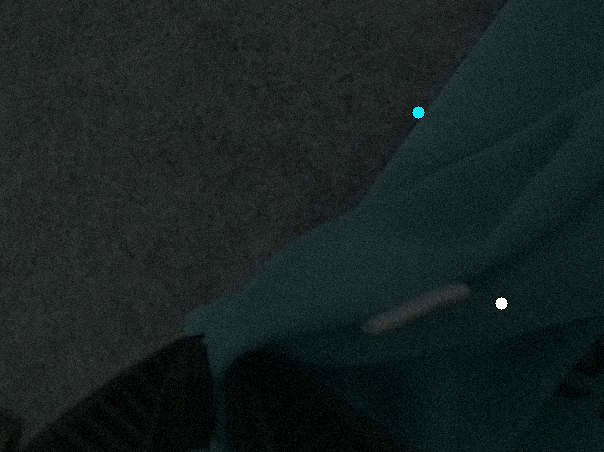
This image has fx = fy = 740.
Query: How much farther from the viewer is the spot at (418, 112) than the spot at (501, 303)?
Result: About 5.4 cm.
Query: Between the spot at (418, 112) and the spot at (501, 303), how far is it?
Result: About 6.7 cm.
